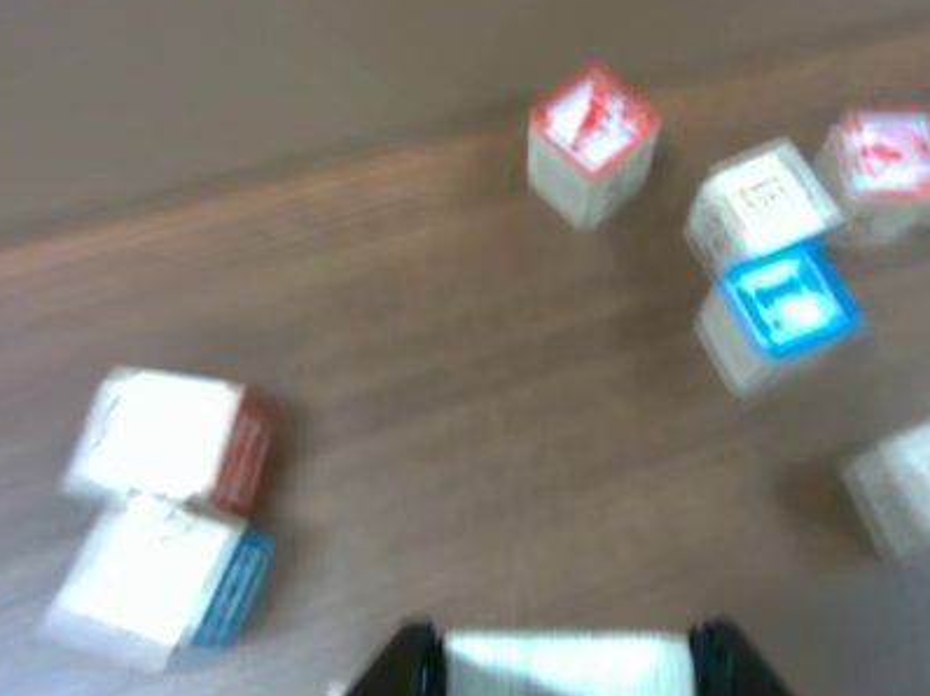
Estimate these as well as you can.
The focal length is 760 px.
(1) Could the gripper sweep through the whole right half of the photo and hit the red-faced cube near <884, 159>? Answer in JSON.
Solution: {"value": "yes"}
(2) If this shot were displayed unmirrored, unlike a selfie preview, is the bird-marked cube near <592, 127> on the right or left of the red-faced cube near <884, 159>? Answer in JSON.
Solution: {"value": "left"}
